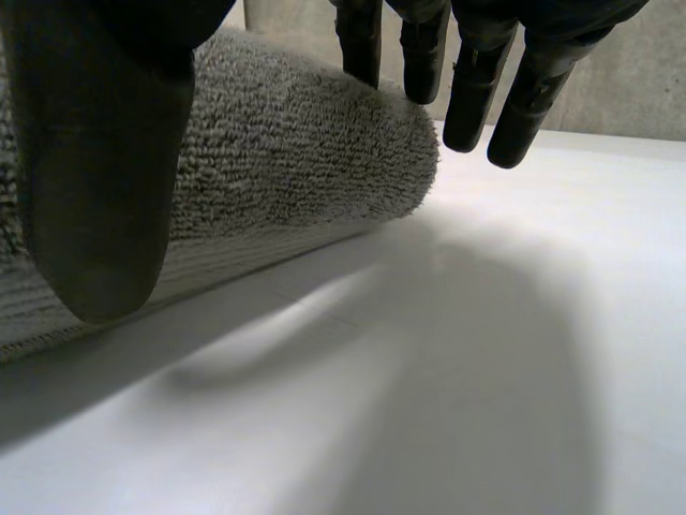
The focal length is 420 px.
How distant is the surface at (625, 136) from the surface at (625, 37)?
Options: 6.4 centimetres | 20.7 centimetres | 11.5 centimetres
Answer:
11.5 centimetres
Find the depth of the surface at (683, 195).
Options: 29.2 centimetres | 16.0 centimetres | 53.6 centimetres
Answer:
29.2 centimetres
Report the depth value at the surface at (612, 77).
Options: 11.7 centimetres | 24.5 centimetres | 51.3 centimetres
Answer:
51.3 centimetres
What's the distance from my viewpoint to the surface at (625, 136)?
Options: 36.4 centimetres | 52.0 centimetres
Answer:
52.0 centimetres
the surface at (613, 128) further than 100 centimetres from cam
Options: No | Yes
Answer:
No
